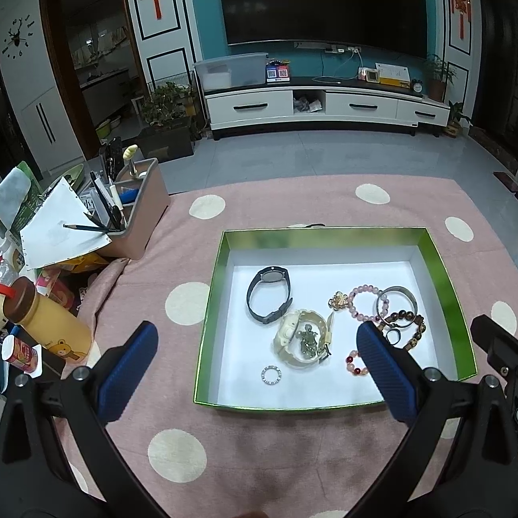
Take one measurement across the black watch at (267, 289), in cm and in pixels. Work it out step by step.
True size ≈ 6.8 cm
Edges: (264, 268), (272, 321)
Size in pixels = sqrt((272 - 264)^2 + (321 - 268)^2) = 54 px
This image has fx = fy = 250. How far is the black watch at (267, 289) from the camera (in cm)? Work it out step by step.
Distance = focal length * true size / size in pixels = 250 * 6.8 / 54 = 31.5 cm
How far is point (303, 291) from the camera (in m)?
0.318
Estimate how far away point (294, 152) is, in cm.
148.1
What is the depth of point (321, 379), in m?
0.241
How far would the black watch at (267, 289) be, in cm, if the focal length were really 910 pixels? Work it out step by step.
Distance = focal length * true size / size in pixels = 910 * 6.8 / 54 = 114.6 cm
